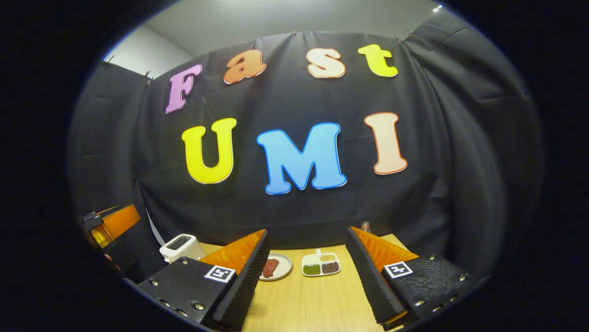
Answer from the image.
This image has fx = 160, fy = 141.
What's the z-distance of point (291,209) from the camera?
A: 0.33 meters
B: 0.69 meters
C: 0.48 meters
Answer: B
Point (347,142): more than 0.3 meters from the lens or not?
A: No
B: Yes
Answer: B
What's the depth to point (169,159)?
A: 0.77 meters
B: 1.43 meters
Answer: A
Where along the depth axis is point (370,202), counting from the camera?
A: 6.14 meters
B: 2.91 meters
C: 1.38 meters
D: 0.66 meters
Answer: D
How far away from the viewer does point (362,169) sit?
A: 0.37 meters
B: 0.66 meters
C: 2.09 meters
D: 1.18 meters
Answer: B
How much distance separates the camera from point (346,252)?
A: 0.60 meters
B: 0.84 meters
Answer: A
